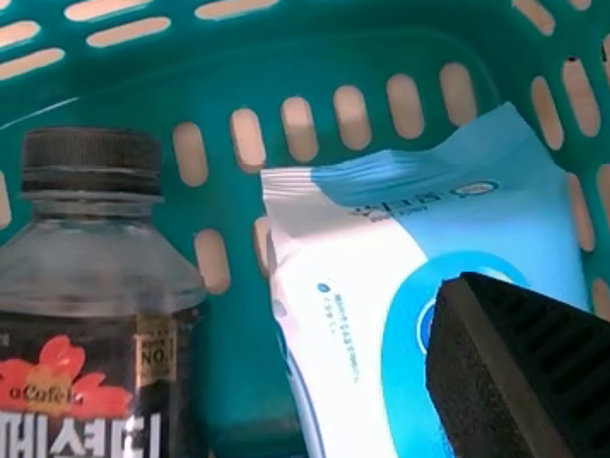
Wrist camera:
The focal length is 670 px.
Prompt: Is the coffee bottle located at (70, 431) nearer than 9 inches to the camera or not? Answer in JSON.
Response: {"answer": true}

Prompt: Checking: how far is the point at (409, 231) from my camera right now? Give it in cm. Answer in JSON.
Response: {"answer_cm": 18.2}

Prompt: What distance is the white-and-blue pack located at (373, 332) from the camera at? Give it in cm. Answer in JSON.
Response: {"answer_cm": 17.7}

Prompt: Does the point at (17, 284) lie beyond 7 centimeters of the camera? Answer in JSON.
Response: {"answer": true}

